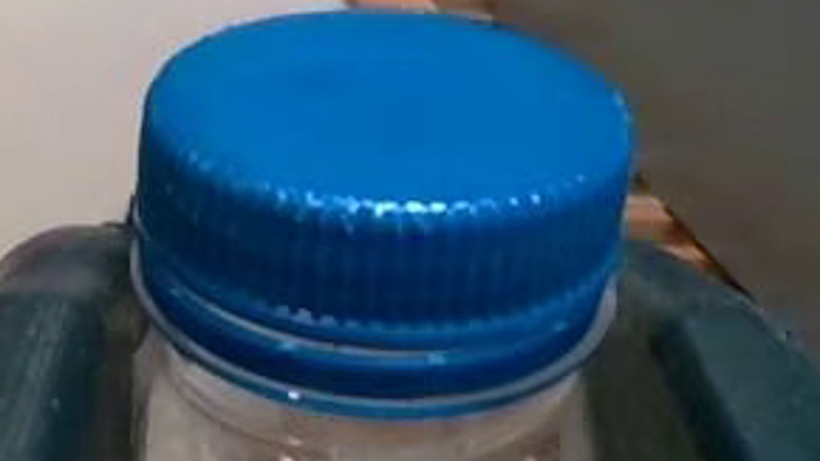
### To pick up the blue cap, how wide is it across in m?
It's about 0.029 m across.

### From the camera, how far is the blue cap in m?
It's 0.063 m away.

